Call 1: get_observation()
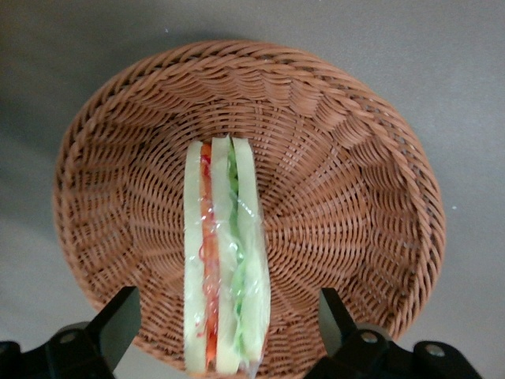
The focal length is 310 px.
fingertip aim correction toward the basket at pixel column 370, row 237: right by 0.11 metres, up by 0.00 metres
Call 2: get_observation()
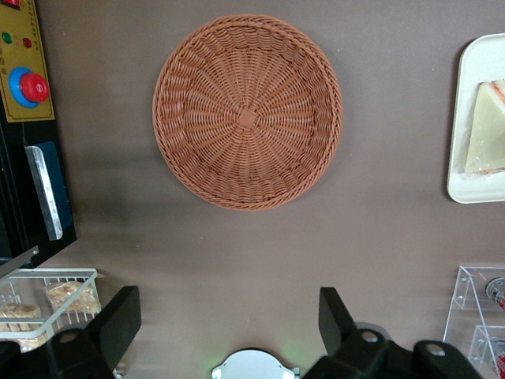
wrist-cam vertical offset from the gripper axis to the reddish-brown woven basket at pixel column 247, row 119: up by 0.12 metres
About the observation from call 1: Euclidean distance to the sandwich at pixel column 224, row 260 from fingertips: 0.03 metres
